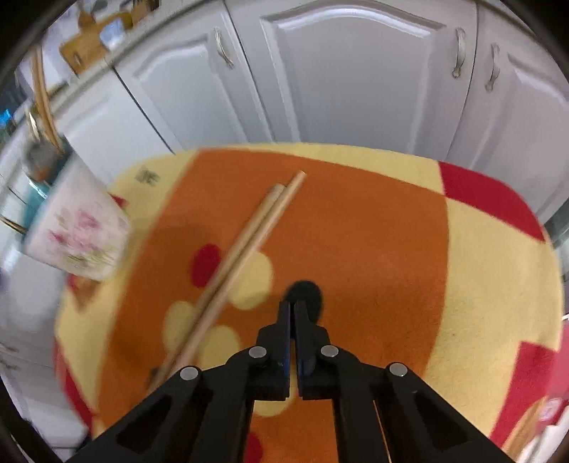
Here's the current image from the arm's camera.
Q1. Distance from the spot at pixel (180, 376) to the spot at pixel (176, 119) in centimetres? Number only.
A1. 74.2

Q2. How do the spot at pixel (176, 119) and the spot at pixel (404, 176) compare, which is closer to the camera?
A2. spot at pixel (404, 176)

Q3. How far does the camera sit from the spot at pixel (376, 88) in centimetres? Number only.
A3. 30.9

Q4. is the camera less than 40 centimeters away from the spot at pixel (380, 205)
True or false?
A4. true

